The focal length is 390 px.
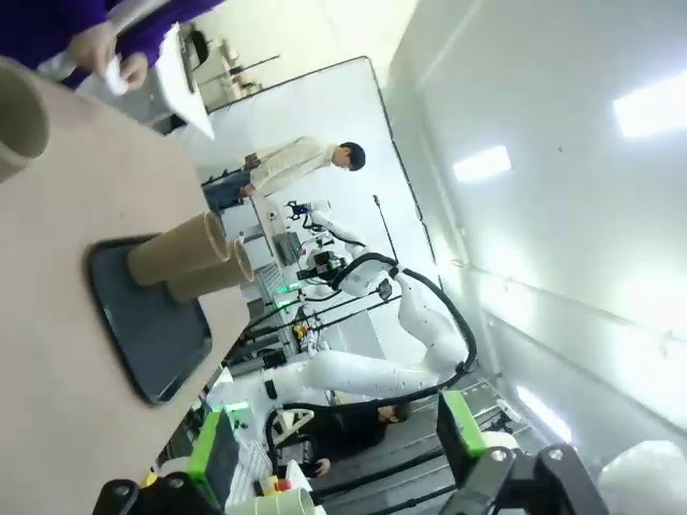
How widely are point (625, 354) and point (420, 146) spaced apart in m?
3.052

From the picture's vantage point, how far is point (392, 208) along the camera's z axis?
140.06 inches

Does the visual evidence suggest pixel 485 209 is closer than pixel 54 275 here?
No

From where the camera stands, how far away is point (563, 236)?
2419mm

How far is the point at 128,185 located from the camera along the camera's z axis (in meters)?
0.682

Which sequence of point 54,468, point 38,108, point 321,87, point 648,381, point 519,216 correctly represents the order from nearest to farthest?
1. point 38,108
2. point 54,468
3. point 648,381
4. point 519,216
5. point 321,87

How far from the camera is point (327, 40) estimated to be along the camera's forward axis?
3.882 metres

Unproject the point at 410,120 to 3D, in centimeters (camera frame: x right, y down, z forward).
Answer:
(82.1, -162.6, 412.5)

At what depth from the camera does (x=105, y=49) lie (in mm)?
488

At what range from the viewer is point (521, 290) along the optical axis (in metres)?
3.150

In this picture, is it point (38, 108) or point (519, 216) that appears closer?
point (38, 108)

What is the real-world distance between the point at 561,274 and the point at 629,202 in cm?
93.8

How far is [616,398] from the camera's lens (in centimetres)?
215.7

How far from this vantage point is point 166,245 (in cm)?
54.7

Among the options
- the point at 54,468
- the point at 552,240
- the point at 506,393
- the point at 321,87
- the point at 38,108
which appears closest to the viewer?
the point at 38,108

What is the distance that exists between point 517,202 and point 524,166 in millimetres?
342

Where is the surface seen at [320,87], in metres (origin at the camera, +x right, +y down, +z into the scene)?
(-0.157, -1.638, 3.333)

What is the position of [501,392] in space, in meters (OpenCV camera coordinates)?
(1.949, 1.504, 4.178)

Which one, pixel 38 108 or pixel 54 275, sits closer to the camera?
pixel 38 108

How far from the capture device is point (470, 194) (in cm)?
357.5

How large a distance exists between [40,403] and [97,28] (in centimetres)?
56.1

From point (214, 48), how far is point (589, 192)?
388.3 centimetres

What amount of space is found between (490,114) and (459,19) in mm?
815
